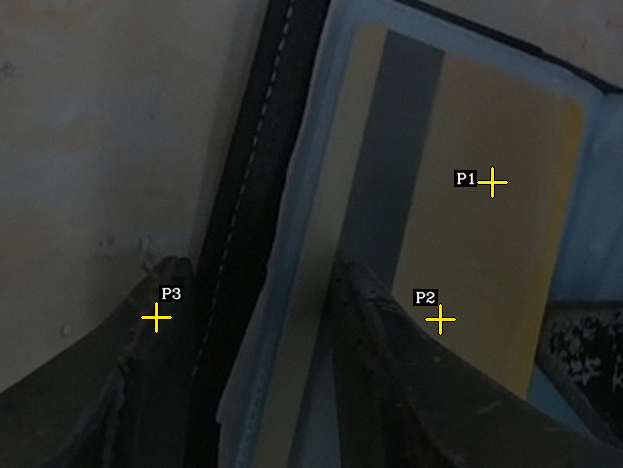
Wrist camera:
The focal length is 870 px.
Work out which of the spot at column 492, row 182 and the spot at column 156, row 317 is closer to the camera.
the spot at column 156, row 317
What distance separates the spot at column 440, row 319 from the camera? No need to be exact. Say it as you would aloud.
six inches
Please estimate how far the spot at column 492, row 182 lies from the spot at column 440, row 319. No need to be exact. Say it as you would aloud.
one inch
